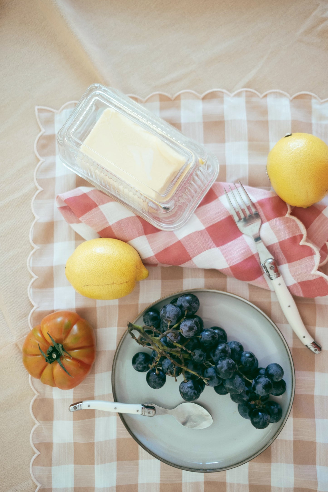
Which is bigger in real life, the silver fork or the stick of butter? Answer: The silver fork.
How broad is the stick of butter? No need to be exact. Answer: 59 millimeters.
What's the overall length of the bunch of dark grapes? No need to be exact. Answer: 196 millimeters.
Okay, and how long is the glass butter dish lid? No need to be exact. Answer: 179 millimeters.
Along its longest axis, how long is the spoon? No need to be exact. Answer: 167 millimeters.
